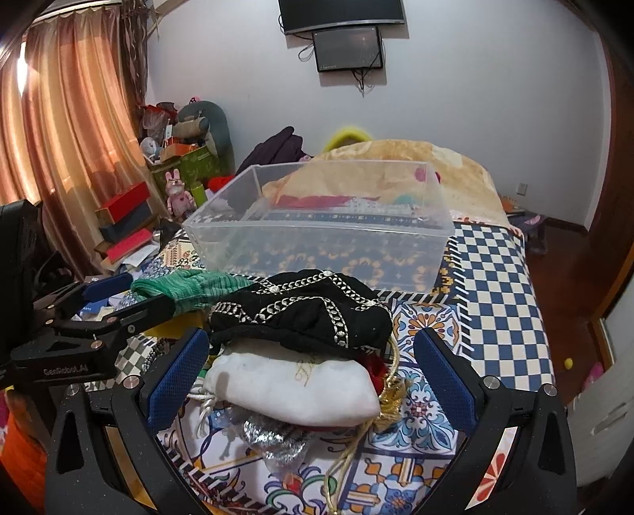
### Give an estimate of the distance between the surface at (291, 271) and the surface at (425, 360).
16.5 centimeters

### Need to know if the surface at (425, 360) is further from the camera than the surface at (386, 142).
no

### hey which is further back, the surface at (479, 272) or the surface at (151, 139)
the surface at (151, 139)

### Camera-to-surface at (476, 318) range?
17.8 centimeters

